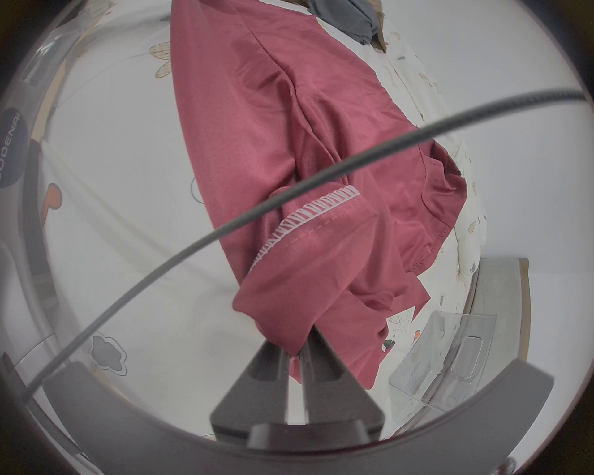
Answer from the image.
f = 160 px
which farther the spot at pixel <438, 294> or the spot at pixel <406, 302>: The spot at pixel <438, 294>
the spot at pixel <222, 321> z distance from camera: 10.5 cm
the spot at pixel <437, 283>/the spot at pixel <242, 345> farther from lens: The spot at pixel <437, 283>
further back: the spot at pixel <178, 261> or the spot at pixel <393, 372>: The spot at pixel <393, 372>
